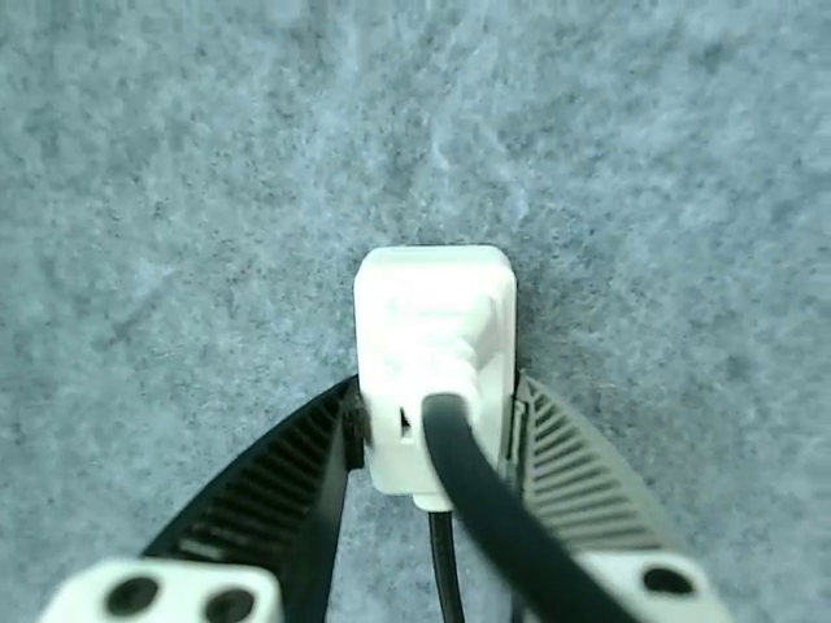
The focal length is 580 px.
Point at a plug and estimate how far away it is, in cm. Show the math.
Location: (435, 326)
Endpoints: (360, 379), (514, 379)
Apparent span = 514 - 360 = 154 px
Physical span ≈ 3.1 cm
Depth = focal length * physical span / apparent span = 580 * 3.1 / 154 = 11.7 cm
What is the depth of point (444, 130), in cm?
11.3
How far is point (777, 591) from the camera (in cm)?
14.3
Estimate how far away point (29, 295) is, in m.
0.135
